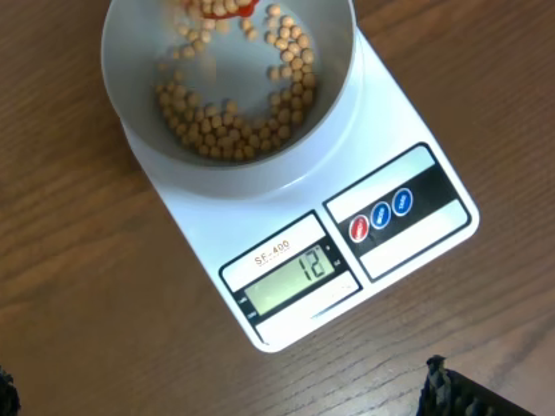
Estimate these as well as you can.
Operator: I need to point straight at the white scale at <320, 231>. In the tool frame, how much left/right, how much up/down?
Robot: Right by 6 cm; down by 3 cm
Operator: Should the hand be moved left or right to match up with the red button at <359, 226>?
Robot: Right
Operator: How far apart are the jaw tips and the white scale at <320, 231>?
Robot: 17 cm
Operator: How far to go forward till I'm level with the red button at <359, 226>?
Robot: 16 cm
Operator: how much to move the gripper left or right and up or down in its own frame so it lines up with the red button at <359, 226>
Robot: Right by 8 cm; down by 3 cm
